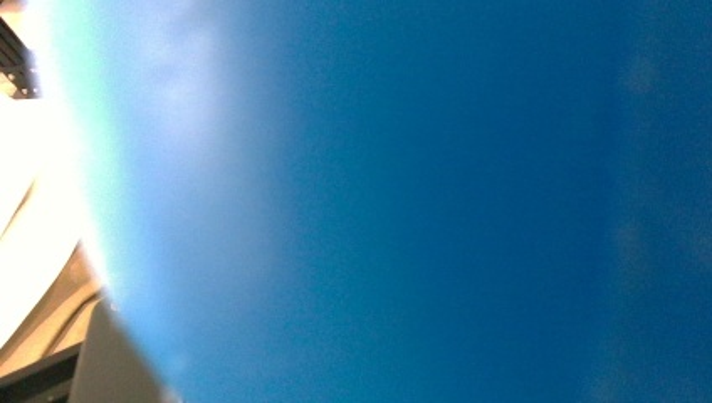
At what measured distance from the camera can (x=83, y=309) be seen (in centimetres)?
28.5

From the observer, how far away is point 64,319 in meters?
0.276

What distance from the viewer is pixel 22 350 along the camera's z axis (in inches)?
10.01

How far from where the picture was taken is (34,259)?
280 mm

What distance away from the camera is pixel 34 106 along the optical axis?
0.326m

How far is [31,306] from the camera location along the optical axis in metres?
0.267

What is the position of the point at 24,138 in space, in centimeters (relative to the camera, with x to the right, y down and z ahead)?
(-27.6, -5.2, 30.2)

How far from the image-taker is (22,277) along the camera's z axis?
0.272m

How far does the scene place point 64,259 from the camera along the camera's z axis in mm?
294

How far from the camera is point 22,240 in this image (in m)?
0.278

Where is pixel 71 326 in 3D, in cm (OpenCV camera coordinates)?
(-21.5, 9.5, 27.3)
